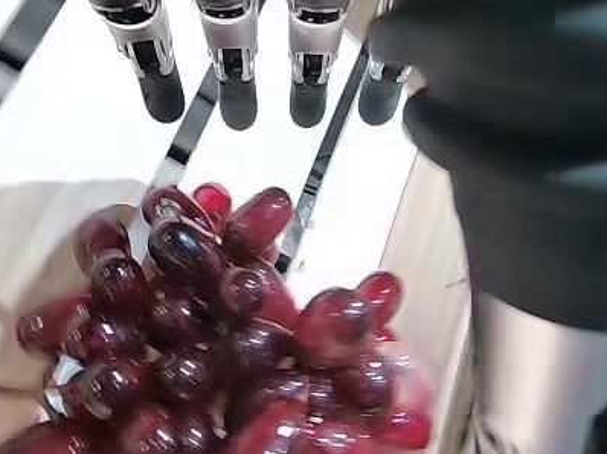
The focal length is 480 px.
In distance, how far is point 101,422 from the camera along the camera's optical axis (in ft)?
0.46

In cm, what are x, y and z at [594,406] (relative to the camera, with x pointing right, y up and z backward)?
(4.3, -2.7, -7.5)

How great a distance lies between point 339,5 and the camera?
0.12m

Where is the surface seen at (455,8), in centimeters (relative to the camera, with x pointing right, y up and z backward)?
(1.6, 2.4, -5.4)

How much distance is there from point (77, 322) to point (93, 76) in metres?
0.10

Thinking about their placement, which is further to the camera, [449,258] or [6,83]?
[449,258]

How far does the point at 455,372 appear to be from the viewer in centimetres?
22.1

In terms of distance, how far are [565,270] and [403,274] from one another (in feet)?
0.67

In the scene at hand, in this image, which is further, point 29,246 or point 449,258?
point 449,258

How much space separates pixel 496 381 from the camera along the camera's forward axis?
3.27 inches

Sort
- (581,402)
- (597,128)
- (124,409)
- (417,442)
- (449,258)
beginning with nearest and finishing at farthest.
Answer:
(597,128) < (581,402) < (124,409) < (417,442) < (449,258)

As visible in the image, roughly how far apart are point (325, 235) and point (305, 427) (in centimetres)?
12.9

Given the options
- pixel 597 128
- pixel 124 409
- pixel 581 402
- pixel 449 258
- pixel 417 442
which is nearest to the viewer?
pixel 597 128

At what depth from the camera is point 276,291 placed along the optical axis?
0.509ft

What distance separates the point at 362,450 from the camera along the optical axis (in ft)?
0.48

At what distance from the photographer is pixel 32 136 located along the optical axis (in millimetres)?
180

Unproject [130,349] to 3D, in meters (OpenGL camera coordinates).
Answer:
(-0.054, -0.038, -0.146)

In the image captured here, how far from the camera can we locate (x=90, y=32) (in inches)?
7.51

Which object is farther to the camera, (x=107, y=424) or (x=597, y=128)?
(x=107, y=424)

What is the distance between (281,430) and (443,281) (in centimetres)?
14.2

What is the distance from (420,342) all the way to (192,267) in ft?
0.45

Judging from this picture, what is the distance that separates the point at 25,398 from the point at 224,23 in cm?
15.4

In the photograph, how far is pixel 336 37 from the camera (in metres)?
0.14
